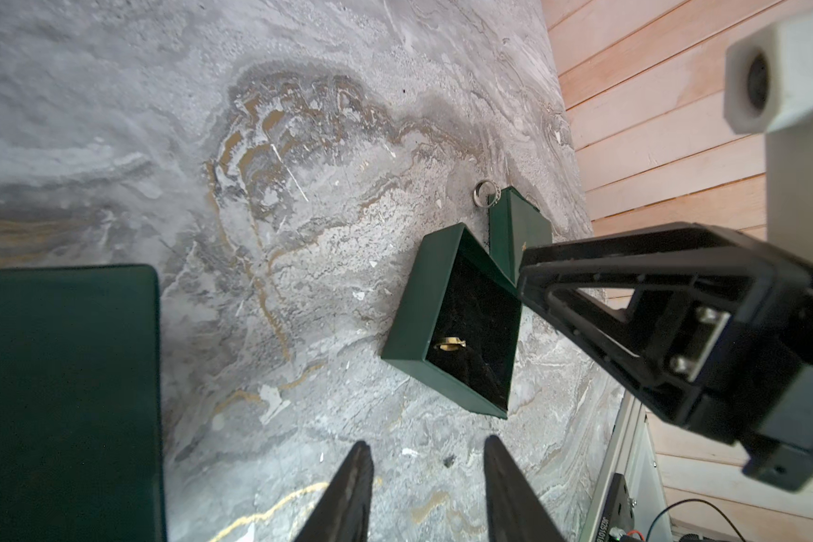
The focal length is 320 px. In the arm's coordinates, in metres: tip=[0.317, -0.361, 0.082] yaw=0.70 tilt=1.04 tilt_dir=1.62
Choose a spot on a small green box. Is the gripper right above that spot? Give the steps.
Small green box: at (434, 310)
Where the gripper would land: (320, 426)
Offset right in the picture: about 0.040 m
Offset up in the picture: about 0.050 m
Picture right, in the arm's axes = (cos(yaw), sin(yaw)) = (cos(0.70), sin(0.70)) = (0.765, 0.644)
Picture up, in the arm's axes = (-sin(yaw), cos(yaw)) = (-0.644, 0.765)
Move = offset right * picture right + offset up * picture up = 0.040 * (0.765, 0.644) + 0.050 * (-0.644, 0.765) = (-0.002, 0.064) m
Goal = tip + move = (0.317, -0.361) + (-0.002, 0.064) = (0.315, -0.297) m
Length of the move = sqrt((-0.002)^2 + 0.064^2) = 0.064 m
Lined up (within 0.02 m)? 0.064 >= 0.02, so no
